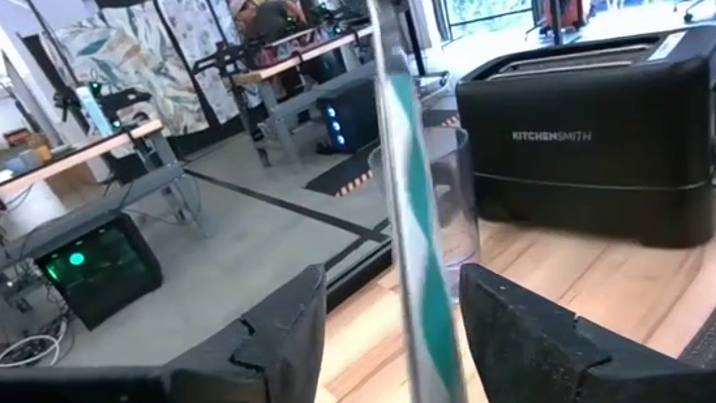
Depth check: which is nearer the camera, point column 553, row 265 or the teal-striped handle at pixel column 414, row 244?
The teal-striped handle at pixel column 414, row 244.
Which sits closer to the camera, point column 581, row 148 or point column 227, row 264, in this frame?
Point column 581, row 148.
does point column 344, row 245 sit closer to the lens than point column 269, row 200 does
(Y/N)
Y.
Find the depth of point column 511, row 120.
0.41 meters.
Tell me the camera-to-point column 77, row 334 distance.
2.26 meters.
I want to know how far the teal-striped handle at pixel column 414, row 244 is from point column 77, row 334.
2.75 meters.
